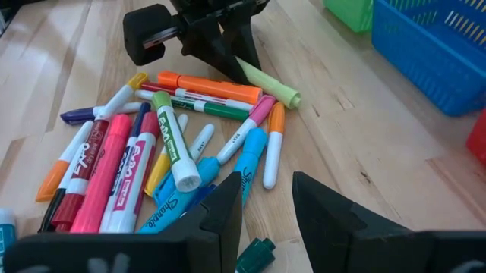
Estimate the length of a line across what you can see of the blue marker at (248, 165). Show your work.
Real size ≈ 1.6 cm
Endpoints: (237, 162), (256, 168)
Size in the image = √((256 − 237)² + (168 − 162)²) = 20 px
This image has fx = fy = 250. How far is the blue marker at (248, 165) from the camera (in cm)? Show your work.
Distance = focal length × real size / size in the image = 250 × 1.6 / 20 = 20.0 cm
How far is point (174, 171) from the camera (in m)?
0.182
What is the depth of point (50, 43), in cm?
37.9
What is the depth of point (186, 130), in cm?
24.5
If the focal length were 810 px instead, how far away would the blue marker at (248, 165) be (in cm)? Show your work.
Distance = focal length × real size / size in the image = 810 × 1.6 / 20 = 64.8 cm
